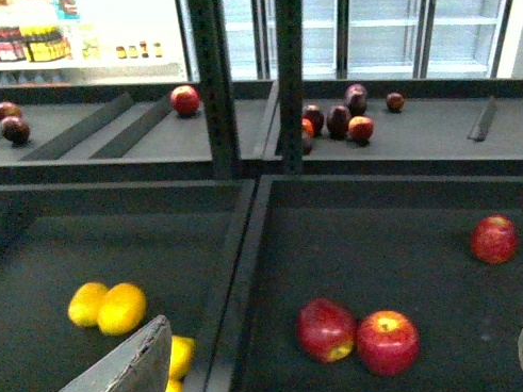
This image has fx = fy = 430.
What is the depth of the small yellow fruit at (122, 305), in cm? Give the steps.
Physical size ~ 7.9 cm
Edge pixels: (122, 283), (122, 333)
Apparent size = 333 - 283 = 50 px
Depth = focal length * physical size / apparent size = 430 * 7.9 / 50 = 67.9 cm
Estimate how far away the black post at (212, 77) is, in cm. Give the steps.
Physical size ~ 5.8 cm
Edge pixels: (199, 80), (230, 75)
Apparent size = sqrt((230 - 199)**2 + (80 - 75)**2) = 31 px
Depth = focal length * physical size / apparent size = 430 * 5.8 / 31 = 80.5 cm
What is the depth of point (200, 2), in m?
0.722
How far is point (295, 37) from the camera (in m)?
0.773
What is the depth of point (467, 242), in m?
0.842
